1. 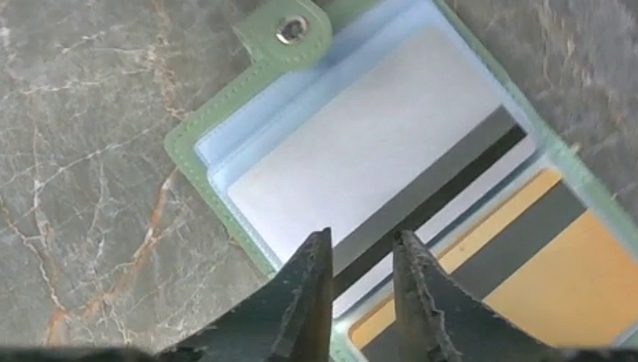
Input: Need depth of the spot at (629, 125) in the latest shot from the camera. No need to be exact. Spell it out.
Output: Nineteen centimetres.
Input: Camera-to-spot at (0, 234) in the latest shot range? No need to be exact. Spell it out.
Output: Twenty-one centimetres.
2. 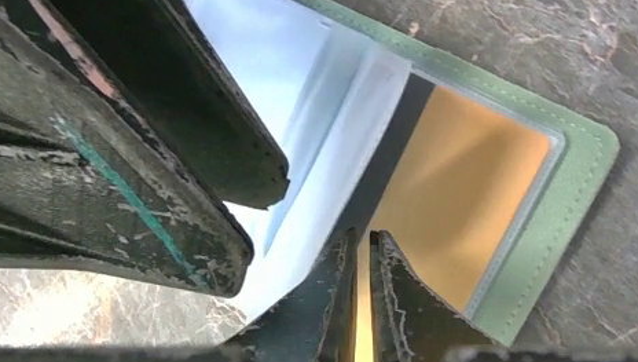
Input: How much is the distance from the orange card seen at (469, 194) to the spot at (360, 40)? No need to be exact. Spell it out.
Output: Six centimetres.
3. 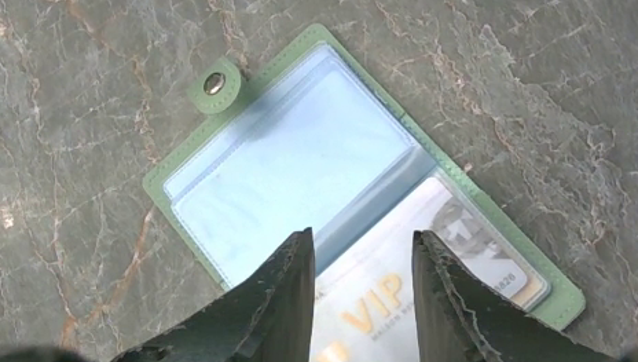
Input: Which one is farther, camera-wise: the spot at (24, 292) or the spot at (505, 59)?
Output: The spot at (24, 292).
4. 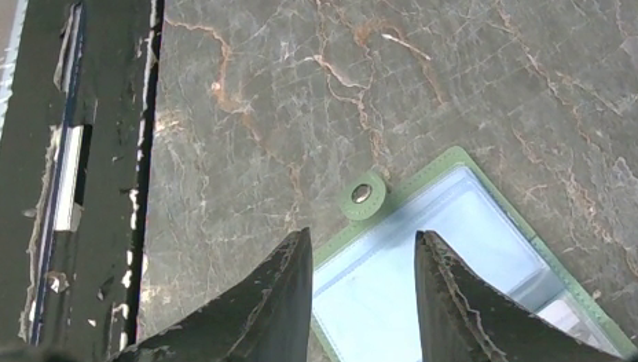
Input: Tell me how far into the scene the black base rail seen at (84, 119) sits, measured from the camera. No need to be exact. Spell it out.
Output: Thirty-nine centimetres.
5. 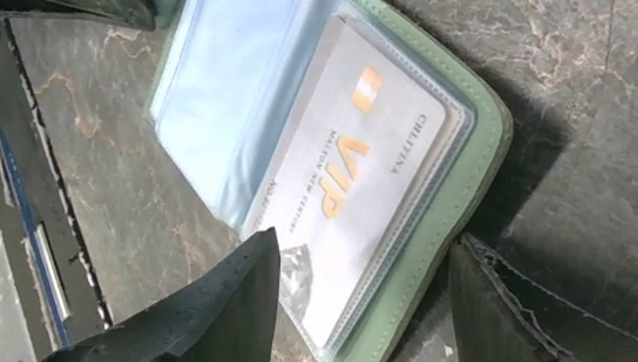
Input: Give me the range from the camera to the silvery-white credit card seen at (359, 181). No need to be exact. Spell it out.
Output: Sixteen centimetres.
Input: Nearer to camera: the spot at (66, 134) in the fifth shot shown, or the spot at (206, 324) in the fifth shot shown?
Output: The spot at (206, 324) in the fifth shot shown.
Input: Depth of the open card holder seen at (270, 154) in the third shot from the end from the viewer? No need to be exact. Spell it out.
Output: Twenty-five centimetres.
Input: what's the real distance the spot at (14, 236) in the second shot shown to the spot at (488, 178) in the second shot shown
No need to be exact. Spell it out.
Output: Eleven centimetres.
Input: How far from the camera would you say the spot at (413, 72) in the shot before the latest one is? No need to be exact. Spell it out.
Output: Thirty centimetres.
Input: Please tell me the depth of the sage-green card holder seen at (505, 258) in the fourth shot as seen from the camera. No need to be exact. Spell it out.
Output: Twenty-four centimetres.
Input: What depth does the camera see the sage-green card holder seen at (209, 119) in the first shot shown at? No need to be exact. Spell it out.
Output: Twenty centimetres.
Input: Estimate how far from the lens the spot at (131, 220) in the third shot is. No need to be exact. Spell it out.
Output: Twenty-seven centimetres.
